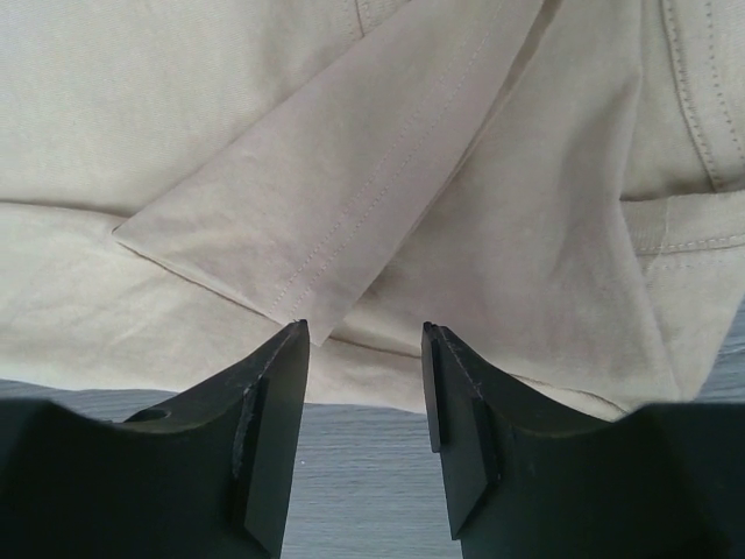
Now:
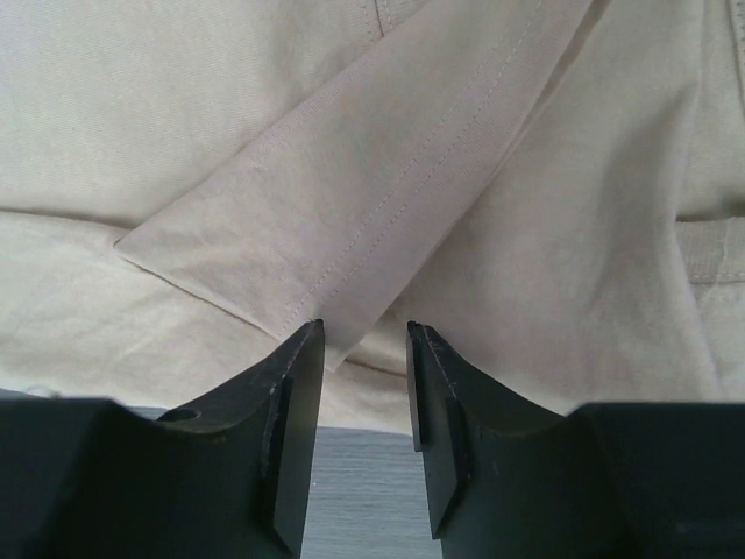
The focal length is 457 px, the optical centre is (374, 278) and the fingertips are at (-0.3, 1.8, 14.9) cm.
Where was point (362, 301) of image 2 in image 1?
[346, 280]
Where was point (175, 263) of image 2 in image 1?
[171, 247]
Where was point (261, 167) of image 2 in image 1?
[253, 156]
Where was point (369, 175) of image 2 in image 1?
[352, 161]
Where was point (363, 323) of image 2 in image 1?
[347, 300]
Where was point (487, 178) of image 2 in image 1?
[457, 164]
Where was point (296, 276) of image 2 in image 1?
[285, 257]
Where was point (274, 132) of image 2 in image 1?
[264, 123]
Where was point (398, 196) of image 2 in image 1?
[379, 181]
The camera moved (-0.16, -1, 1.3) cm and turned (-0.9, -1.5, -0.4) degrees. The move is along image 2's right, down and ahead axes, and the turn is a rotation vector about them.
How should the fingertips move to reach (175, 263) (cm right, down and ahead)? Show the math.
In image 1: (171, 247)
Lens distortion: small
With the camera's turn undone = (171, 247) rotated by (0.9, 1.5, 0.4) degrees = (185, 239)
Parallax in y = 239 − 263 = -24 px
Pixels from centre = 239 − 278 = -39 px
Depth = (focal length × move down − pixels from centre × move ahead) / parallax = (457 × (-1) − (-39) × 1.3) / (-24) = (-457 − (-50.7)) / (-24) = -406.3 / (-24) = 16.9 cm
Right of the camera = (x − centre x) × depth / focal length = (175 − 374) × 16.9 / 457 = -7.4 cm
Down from the camera = (y − centre y) × depth / focal length = (263 − 278) × 16.9 / 457 = -0.6 cm
Offset = (right, down, depth) − fingertips = (-7.4, -0.6, 16.9) − (-0.3, 1.8, 14.9) = (-7.1, -2.4, 2.0) cm
Is that point where the fingertips would close? no
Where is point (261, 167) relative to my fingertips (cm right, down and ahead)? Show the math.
In image 1: (253, 156)
Lens distortion: small
With the camera's turn undone = (253, 156) rotated by (0.9, 1.5, 0.4) degrees = (266, 148)
Parallax in y = 148 − 167 = -19 px
Pixels from centre = 148 − 278 = -130 px
Depth = (focal length × move down − pixels from centre × move ahead) / parallax = (457 × (-1) − (-130) × 1.3) / (-19) = (-457 − (-169)) / (-19) = -288 / (-19) = 15.2 cm
Right of the camera = (x − centre x) × depth / focal length = (261 − 374) × 15.2 / 457 = -3.8 cm
Down from the camera = (y − centre y) × depth / focal length = (167 − 278) × 15.2 / 457 = -3.7 cm
Offset = (right, down, depth) − fingertips = (-3.8, -3.7, 15.2) − (-0.3, 1.8, 14.9) = (-3.5, -5.5, 0.3) cm
Is that point where the fingertips would close? no
